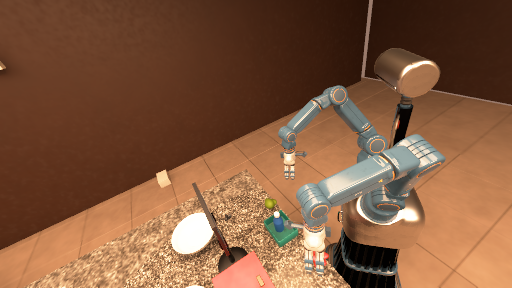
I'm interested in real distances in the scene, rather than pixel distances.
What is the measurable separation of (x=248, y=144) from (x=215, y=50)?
1.582 metres

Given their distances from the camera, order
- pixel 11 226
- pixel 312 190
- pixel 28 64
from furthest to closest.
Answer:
pixel 11 226 > pixel 28 64 > pixel 312 190

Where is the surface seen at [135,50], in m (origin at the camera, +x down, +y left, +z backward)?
(-1.155, 1.488, -2.521)

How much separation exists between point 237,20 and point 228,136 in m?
1.834

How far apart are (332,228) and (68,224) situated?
350.1 centimetres

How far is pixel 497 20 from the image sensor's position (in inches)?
114.28

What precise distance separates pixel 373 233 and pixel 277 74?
3174 millimetres

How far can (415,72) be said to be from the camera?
61.2cm

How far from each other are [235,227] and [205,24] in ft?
8.804

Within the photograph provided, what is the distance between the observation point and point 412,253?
1.773 m

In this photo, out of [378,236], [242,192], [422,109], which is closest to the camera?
[378,236]

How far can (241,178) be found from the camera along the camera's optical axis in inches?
63.16

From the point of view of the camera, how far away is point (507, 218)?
1.855 m

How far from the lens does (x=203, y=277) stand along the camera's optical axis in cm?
105.8

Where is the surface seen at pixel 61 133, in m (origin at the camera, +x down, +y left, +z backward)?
(-0.129, 2.389, -2.506)

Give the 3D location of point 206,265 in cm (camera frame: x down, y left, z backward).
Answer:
(65.8, 26.8, -110.5)

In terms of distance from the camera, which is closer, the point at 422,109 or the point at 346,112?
the point at 346,112

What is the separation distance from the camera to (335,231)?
6.752 ft

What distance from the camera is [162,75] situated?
2.781m

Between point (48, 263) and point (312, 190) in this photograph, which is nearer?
point (312, 190)

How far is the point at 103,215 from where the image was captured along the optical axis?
2.868 m

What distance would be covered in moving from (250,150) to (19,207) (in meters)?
3.135
